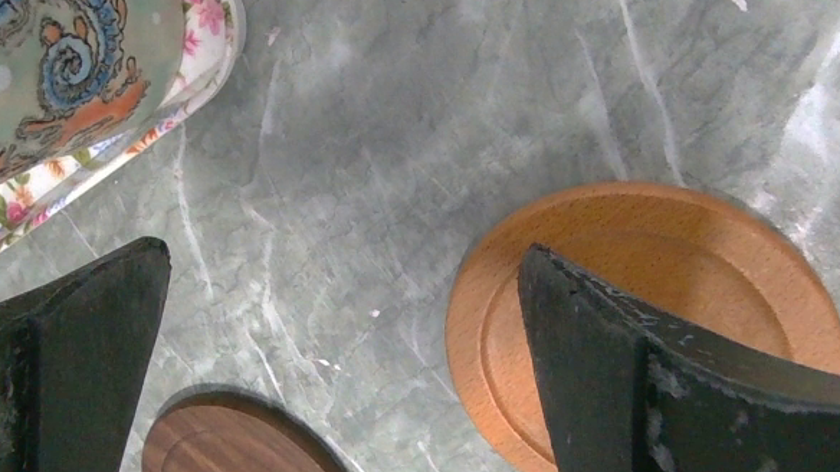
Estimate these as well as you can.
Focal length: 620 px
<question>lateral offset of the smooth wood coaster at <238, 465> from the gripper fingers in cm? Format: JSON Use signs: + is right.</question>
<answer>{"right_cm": -3.8}</answer>
